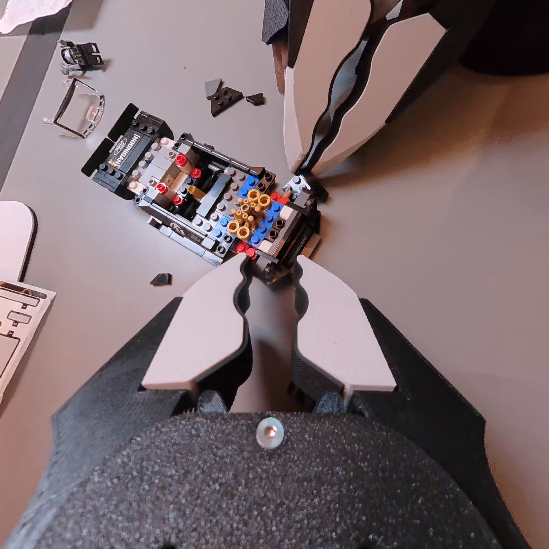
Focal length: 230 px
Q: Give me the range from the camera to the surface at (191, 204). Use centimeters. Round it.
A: roughly 17 centimeters
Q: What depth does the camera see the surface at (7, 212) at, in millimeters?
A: roughly 206 millimeters
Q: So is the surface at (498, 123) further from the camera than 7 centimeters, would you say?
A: yes
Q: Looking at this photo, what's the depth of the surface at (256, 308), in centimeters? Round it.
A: roughly 16 centimeters
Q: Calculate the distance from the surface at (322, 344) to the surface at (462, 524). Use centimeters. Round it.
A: roughly 4 centimeters
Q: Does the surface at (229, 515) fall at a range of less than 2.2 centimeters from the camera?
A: no
